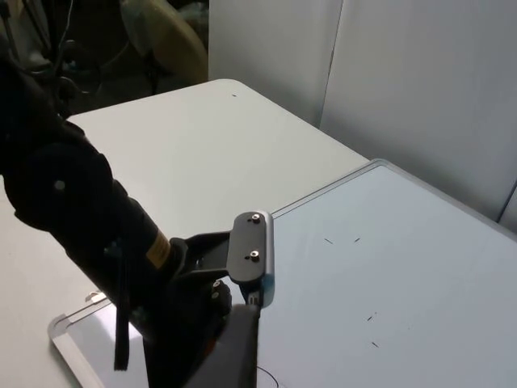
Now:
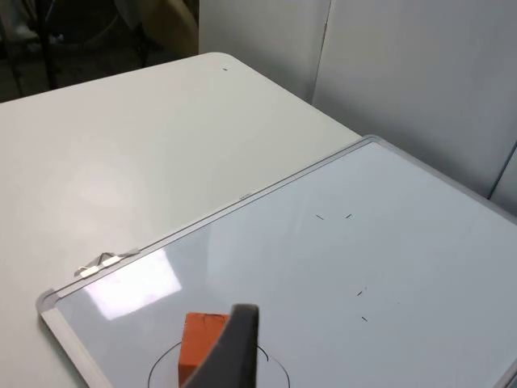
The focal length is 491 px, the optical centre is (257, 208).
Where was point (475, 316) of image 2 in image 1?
[486, 341]
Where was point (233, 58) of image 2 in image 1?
[241, 84]
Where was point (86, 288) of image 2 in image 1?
[96, 314]
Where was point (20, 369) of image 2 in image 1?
out of view
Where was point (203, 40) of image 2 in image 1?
[212, 66]
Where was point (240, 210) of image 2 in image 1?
hidden
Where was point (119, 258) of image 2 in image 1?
hidden
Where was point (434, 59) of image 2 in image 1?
[440, 84]
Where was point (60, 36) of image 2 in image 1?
[73, 63]
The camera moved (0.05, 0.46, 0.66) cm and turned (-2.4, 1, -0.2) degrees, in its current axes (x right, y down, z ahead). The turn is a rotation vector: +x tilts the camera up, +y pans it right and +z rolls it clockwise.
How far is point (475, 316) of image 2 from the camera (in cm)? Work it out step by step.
In image 1: (486, 341)
Lens distortion: small
With the camera's turn undone = (486, 341) rotated by (2.4, -1, 0.2) degrees = (473, 319)
Disparity in y = 319 - 316 = 3 px, too small to triangulate
Depth ~ 57.7 cm
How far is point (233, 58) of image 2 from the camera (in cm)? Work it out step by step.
In image 1: (241, 84)
Lens distortion: small
With the camera's turn undone = (241, 84) rotated by (2.4, -1, 0.2) degrees = (233, 62)
Disparity in y = 62 - 58 = 4 px, too small to triangulate
Depth ~ 106.7 cm
